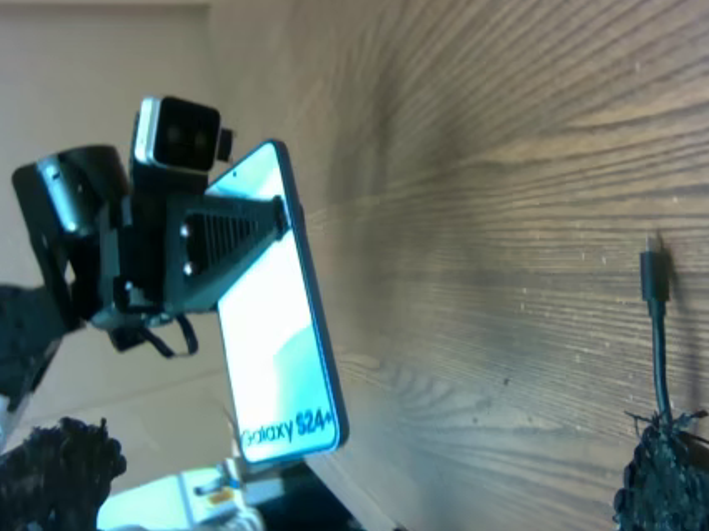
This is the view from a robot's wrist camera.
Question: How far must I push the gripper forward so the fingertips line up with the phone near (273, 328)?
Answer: 6.1 in

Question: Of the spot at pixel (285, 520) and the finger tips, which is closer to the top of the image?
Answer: the finger tips

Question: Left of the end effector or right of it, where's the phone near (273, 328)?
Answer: left

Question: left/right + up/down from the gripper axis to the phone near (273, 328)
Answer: left 2.0 in, then down 2.9 in

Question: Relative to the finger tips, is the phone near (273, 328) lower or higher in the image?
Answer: higher

